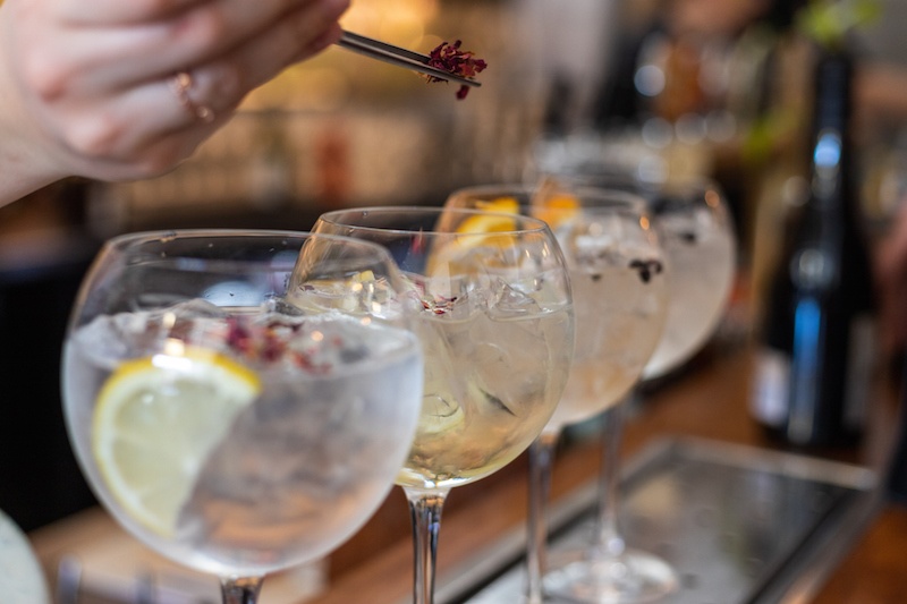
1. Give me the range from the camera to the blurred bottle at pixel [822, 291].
109.6 cm
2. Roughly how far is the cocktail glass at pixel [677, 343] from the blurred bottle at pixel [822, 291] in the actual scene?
32.3 cm
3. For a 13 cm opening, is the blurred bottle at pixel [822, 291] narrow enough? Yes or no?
yes
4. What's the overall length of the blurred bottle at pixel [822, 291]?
27.6 cm
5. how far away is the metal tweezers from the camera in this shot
51.3 cm
